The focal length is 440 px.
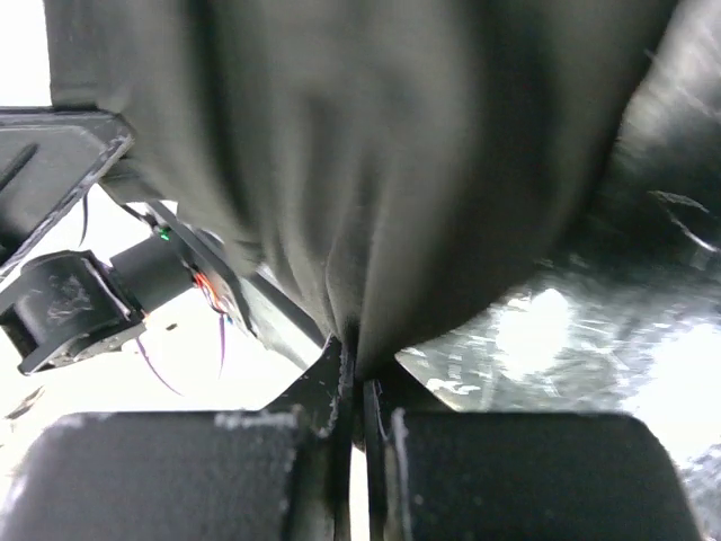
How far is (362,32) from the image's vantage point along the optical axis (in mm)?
94

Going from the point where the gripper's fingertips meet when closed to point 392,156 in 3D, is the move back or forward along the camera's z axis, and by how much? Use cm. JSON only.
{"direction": "back", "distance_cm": 4.2}

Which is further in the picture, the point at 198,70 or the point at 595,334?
the point at 198,70

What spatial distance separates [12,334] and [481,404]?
0.357 m

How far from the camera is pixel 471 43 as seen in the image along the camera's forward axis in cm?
7.9

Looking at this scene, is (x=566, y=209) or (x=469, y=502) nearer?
(x=469, y=502)

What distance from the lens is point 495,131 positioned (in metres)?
0.087

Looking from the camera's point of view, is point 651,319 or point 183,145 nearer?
point 651,319

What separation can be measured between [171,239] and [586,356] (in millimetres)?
372

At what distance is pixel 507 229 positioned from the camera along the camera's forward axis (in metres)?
0.101

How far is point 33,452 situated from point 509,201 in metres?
0.090

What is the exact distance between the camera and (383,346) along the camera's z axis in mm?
118

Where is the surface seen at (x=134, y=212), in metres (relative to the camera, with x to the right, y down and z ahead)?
(-0.233, -0.064, 0.444)

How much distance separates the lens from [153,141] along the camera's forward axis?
0.170m

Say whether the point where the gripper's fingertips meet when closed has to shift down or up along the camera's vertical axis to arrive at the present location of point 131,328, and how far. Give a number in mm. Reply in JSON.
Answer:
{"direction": "down", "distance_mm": 26}

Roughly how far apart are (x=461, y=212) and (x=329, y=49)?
0.050 metres

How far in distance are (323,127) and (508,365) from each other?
9.1cm

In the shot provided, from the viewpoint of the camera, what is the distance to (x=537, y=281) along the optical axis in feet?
0.362

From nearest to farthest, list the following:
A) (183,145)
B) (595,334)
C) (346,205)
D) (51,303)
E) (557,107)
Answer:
(557,107) < (595,334) < (346,205) < (183,145) < (51,303)

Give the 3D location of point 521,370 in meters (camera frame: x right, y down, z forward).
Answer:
(0.048, 0.029, 0.136)

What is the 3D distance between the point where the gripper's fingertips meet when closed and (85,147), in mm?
128

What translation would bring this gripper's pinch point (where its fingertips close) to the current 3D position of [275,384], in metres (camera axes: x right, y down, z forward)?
(-0.095, 0.098, 0.325)

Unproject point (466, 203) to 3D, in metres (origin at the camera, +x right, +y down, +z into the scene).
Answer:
(0.023, -0.016, 0.100)

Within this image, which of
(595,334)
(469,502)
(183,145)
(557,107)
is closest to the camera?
(469,502)

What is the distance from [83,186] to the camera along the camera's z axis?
0.172 metres

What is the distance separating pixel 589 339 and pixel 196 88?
141 millimetres

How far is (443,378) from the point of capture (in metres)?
0.177
